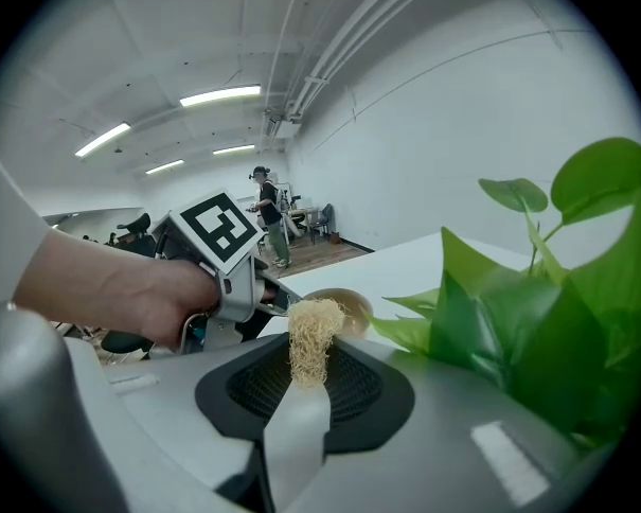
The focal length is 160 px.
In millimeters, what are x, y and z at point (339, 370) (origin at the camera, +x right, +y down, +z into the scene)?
(12, 68, 85)

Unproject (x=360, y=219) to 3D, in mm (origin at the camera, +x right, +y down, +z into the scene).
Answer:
(643, -582, 2490)

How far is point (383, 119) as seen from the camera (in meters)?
1.461

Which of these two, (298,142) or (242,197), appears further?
(242,197)

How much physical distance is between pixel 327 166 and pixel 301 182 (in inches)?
60.65

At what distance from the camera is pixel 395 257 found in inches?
18.94

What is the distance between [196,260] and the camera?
0.351 ft

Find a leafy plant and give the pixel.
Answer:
(547, 308)

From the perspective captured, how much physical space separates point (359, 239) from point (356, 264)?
227.9 cm

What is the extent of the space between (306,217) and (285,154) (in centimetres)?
255.7

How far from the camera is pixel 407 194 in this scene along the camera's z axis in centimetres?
158.9

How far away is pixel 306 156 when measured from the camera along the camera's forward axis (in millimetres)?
3487

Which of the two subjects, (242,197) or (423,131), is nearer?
(423,131)

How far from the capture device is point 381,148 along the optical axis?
1655mm

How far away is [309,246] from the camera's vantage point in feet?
10.631

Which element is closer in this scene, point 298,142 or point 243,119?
point 243,119

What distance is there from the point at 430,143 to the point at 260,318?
71.59 inches

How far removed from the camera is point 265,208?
2.156m
